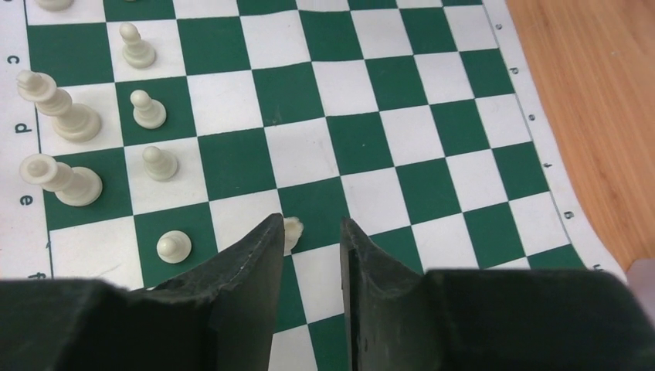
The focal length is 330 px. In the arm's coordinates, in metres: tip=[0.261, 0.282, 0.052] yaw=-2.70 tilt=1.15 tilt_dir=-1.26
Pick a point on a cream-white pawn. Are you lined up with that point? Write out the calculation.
Cream-white pawn: pixel (293, 230)
Spot straight below the gripper: (298, 231)
Gap right in the picture ~ -0.003 m
Gap up in the picture ~ 0.000 m
Picture right, in the arm's axes = (cos(yaw), sin(yaw)) = (cos(-2.70), sin(-2.70)) = (-0.904, -0.427)
Picture up, in the arm's axes = (-sin(yaw), cos(yaw)) = (0.427, -0.904)
Move = gap right * picture right + gap up * picture up = -0.003 * (-0.904, -0.427) + 0.000 * (0.427, -0.904) = (0.003, 0.001) m
Target = tip + move = (0.261, 0.282) + (0.003, 0.001) = (0.264, 0.283) m
Distance to move = sqrt(0.003**2 + 0.001**2) = 0.003 m
Lined up (within 0.02 m)? 0.003 < 0.02, so yes
